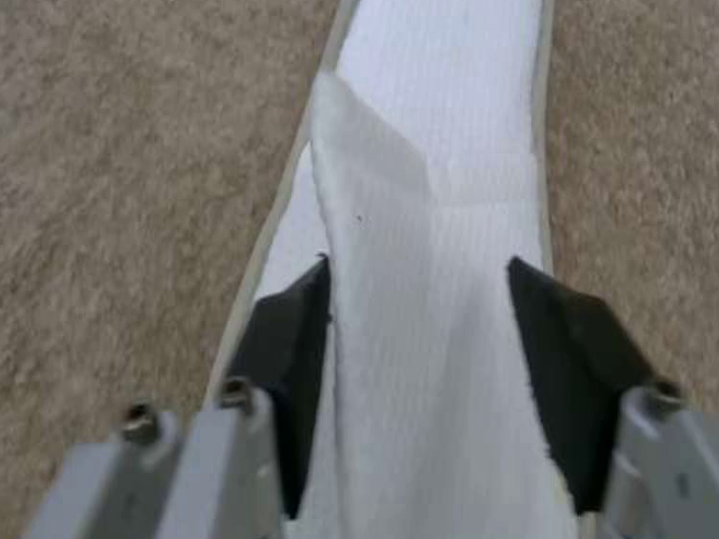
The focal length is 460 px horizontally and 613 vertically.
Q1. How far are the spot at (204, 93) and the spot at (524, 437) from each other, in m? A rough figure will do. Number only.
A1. 0.15

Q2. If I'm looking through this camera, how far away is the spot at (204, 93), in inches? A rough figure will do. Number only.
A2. 7

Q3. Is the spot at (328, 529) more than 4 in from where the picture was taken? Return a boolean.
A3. True

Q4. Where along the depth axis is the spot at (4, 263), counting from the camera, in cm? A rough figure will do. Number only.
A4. 15

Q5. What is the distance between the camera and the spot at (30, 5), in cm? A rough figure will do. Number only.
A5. 19

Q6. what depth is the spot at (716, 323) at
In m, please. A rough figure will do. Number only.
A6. 0.15

